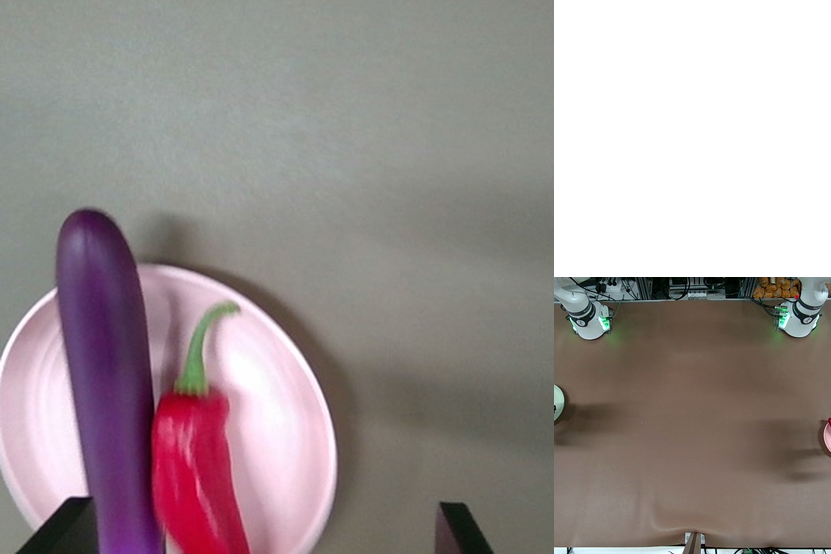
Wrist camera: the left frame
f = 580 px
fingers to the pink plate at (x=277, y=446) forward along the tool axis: 15.0 centimetres.
